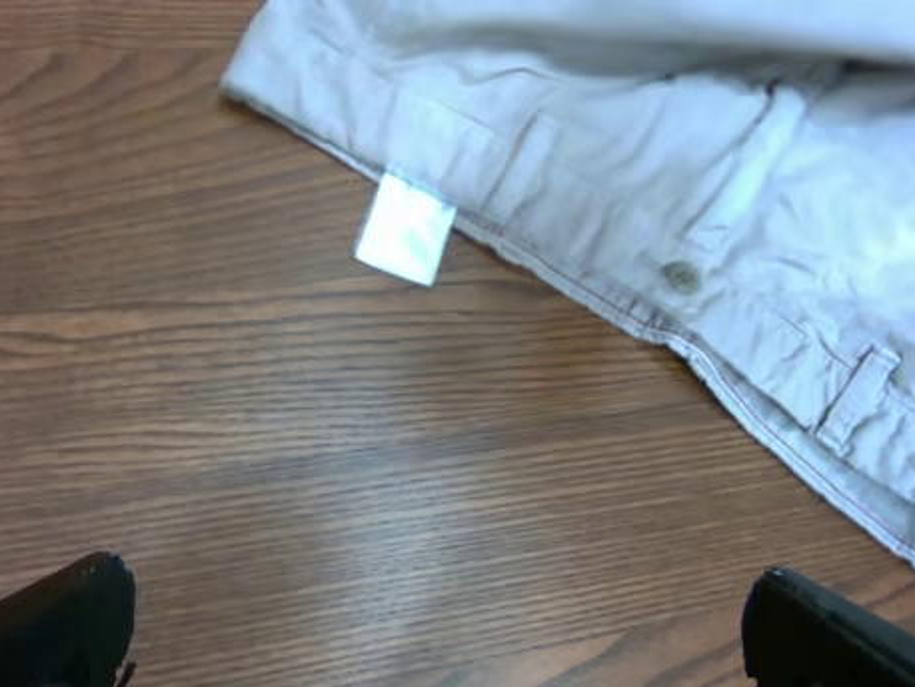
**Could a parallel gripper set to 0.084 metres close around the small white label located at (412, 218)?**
Yes.

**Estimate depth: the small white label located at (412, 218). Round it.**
Roughly 12 inches.

